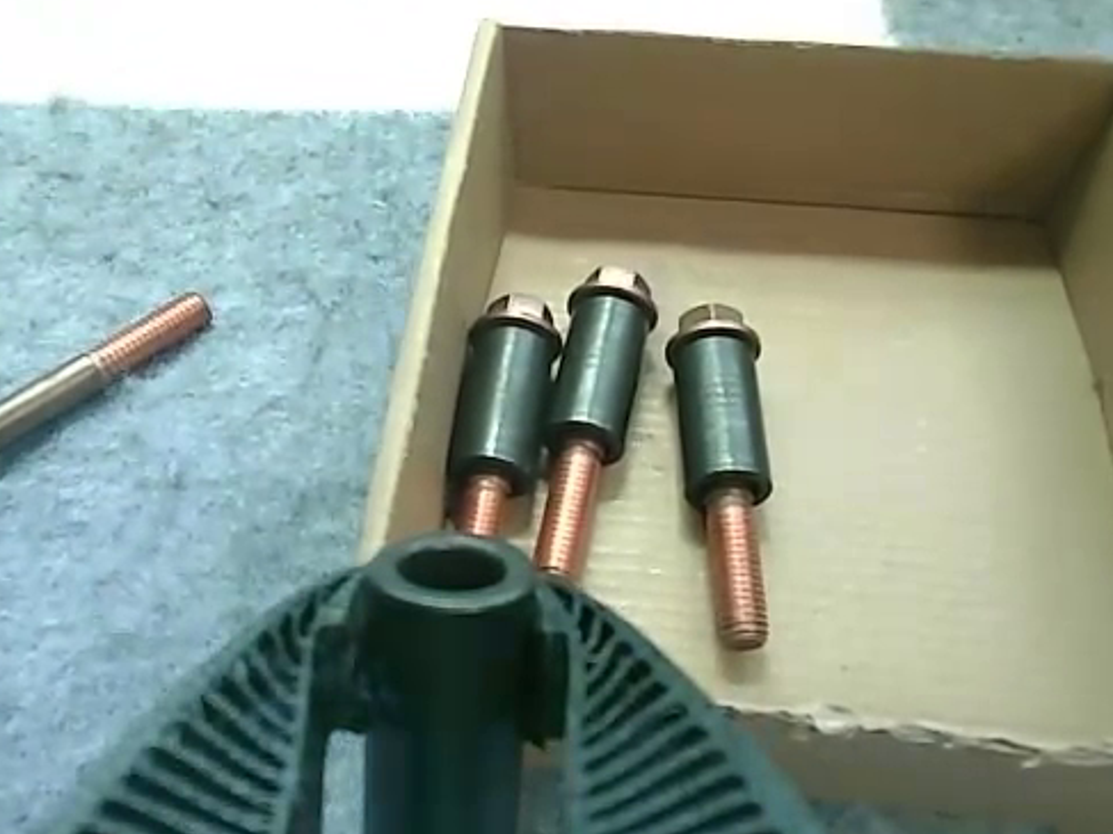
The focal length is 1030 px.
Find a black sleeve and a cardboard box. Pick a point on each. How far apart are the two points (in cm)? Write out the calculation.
Black sleeve: at (437, 711), depth ≈ 11.5 cm
Cardboard box: at (798, 129), depth ≈ 24.9 cm
Gap across the image ≈ 12.8 cm
Depth gap = 24.9 - 11.5 = 13.4 cm
Distance = sqrt(gap across the image^2 + depth gap^2) = sqrt(12.8^2 + 13.4^2) = 18.5 cm
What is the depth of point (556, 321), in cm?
24.8
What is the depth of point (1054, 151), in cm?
24.6
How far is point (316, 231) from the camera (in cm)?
26.8
